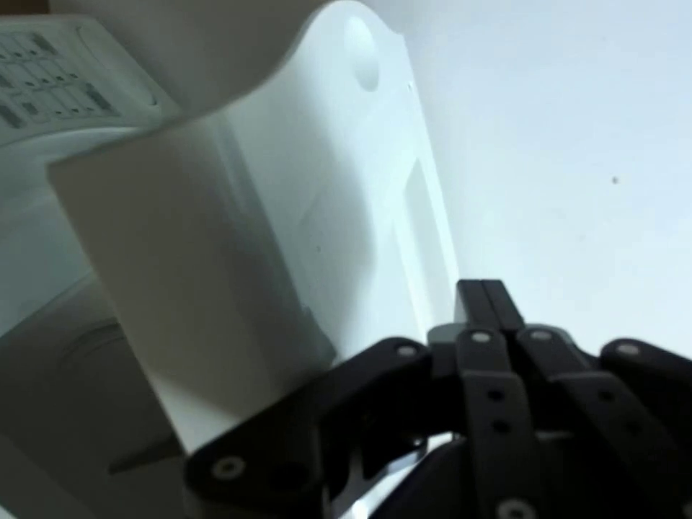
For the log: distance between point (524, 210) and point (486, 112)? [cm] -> 7.9
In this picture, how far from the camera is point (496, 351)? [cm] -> 12.1
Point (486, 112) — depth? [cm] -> 36.7
